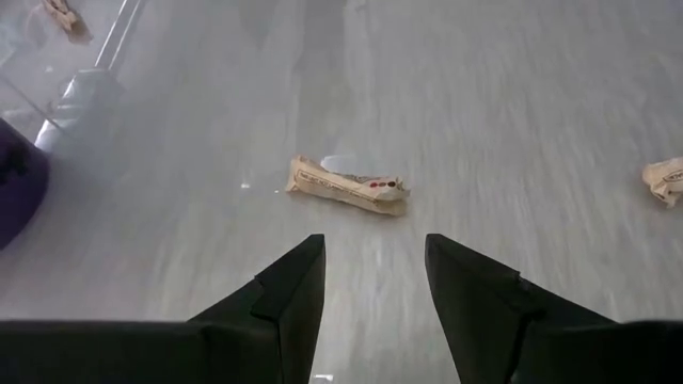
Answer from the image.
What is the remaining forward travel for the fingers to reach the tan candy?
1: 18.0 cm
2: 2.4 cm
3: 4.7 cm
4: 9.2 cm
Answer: 4: 9.2 cm
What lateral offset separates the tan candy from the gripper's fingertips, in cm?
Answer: 0.9 cm left
